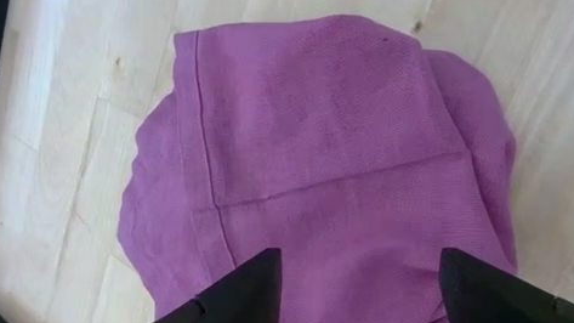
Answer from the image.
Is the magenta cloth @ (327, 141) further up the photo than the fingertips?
Yes.

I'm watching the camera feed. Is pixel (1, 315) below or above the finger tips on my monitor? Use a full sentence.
Pixel (1, 315) appears below the finger tips in the photo.

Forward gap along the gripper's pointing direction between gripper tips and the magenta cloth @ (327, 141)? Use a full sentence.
Along the tool axis, the magenta cloth @ (327, 141) sits beyond the tool tip by 6.3 centimetres.

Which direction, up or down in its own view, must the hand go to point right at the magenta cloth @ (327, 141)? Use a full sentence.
To aim directly at the magenta cloth @ (327, 141), the end effector must shift, in its own camera frame, up.

